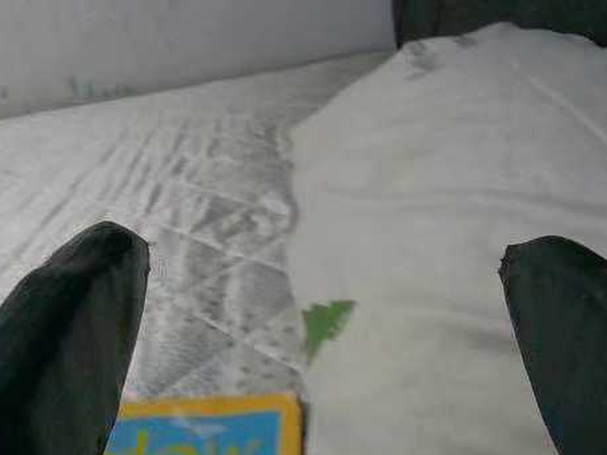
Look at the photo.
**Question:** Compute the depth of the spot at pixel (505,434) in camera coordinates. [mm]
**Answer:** It's roughly 196 millimetres from the lens.

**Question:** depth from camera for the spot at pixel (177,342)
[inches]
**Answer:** It's 17.8 inches away.

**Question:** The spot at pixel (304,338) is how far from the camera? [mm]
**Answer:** 306 millimetres, roughly.

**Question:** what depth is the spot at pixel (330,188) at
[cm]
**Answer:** Roughly 37.7 centimetres.

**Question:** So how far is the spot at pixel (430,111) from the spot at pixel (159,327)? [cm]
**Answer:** About 29.1 centimetres, straight-line.

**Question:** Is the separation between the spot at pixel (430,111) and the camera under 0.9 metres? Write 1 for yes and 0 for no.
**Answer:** 1

